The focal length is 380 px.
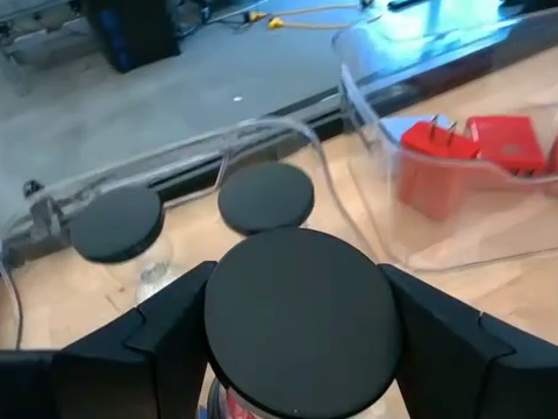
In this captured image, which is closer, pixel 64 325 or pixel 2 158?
pixel 64 325

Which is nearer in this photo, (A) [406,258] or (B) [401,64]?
(A) [406,258]

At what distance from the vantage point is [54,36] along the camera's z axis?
8.624 ft

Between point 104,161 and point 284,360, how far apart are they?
1934mm

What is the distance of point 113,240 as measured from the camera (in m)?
0.17

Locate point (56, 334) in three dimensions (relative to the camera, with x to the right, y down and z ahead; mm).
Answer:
(-160, 90, 259)

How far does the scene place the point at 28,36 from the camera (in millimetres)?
2542

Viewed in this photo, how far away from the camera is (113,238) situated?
0.17 metres

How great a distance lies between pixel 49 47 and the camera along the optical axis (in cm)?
276.4

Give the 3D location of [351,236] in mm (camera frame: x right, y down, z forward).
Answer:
(54, 20, 285)

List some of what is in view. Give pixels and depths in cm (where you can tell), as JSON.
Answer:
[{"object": "clear tray", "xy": [488, 251]}, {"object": "black cap", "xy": [302, 309], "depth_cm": 8.5}]

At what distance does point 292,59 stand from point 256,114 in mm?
579

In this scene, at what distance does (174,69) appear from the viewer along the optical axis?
2.37 metres

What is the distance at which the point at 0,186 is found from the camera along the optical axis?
69.21 inches

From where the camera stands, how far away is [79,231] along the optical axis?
0.18 m

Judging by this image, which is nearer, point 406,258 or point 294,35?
point 406,258

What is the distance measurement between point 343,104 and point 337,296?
1.018ft

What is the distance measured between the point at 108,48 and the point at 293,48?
1.17 meters
